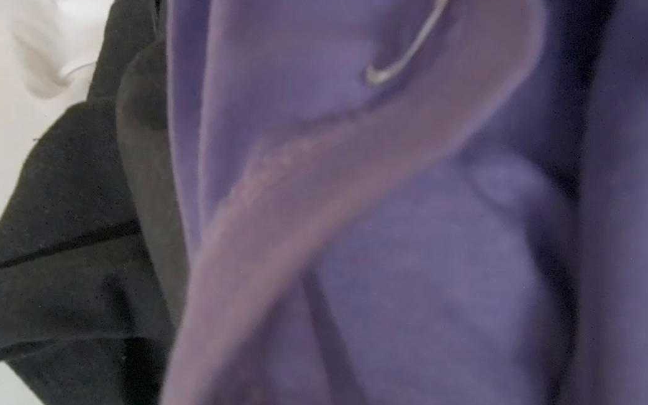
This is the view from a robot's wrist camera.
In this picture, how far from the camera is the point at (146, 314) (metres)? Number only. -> 0.106
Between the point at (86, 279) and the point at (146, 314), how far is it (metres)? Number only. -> 0.018
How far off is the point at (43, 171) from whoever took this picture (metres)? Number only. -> 0.112
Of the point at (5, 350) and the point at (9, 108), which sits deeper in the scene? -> point at (9, 108)
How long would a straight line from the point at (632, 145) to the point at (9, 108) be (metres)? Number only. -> 0.238
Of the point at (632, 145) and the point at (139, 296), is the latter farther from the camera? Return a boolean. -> True
